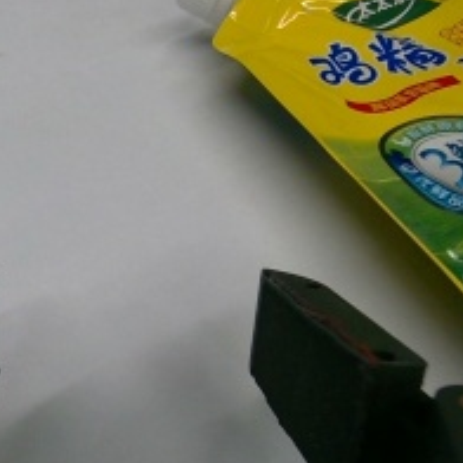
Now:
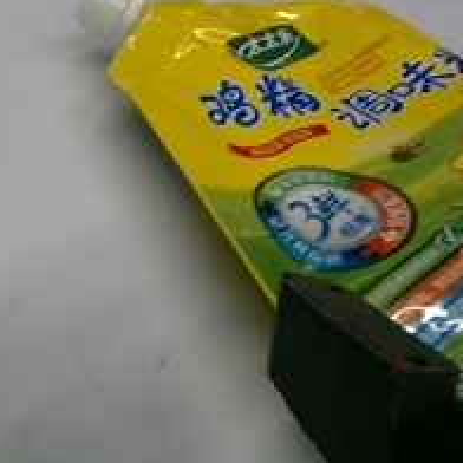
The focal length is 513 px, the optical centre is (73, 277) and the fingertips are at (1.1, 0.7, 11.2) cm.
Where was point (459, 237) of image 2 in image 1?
out of view
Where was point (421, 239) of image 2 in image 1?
out of view
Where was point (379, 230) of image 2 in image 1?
out of view
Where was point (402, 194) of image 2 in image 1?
out of view
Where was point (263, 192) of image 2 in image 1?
[389, 143]
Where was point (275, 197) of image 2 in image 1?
[403, 147]
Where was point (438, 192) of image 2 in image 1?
out of view
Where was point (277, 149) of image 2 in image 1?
[401, 103]
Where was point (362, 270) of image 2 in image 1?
out of view
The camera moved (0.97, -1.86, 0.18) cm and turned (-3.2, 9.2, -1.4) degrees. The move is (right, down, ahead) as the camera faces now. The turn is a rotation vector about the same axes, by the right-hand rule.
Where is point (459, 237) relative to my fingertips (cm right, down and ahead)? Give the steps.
Match in image 1: out of view, so can't triangulate
Estimated depth ≈ 12.5 cm
Right of the camera = (x - centre x) · depth / focal length = (459 - 73) · 12.5 / 513 = 9.4 cm
Down from the camera = (y - centre y) · depth / focal length = (237 - 277) · 12.5 / 513 = -1.0 cm
From the fingertips = (right, down, depth) - fingertips = (9.4, -1.0, 12.5) - (1.1, 0.7, 11.2) = (8.3, -1.7, 1.3) cm
Between the fingers? no
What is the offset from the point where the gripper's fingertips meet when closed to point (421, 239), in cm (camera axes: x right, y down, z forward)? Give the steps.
Match in image 1: out of view, so can't triangulate
Estimated depth ≈ 12.8 cm
Right of the camera = (x - centre x) · depth / focal length = (421 - 73) · 12.8 / 513 = 8.7 cm
Down from the camera = (y - centre y) · depth / focal length = (239 - 277) · 12.8 / 513 = -0.9 cm
From the fingertips = (right, down, depth) - fingertips = (8.7, -0.9, 12.8) - (1.1, 0.7, 11.2) = (7.6, -1.6, 1.6) cm
Between the fingers? no
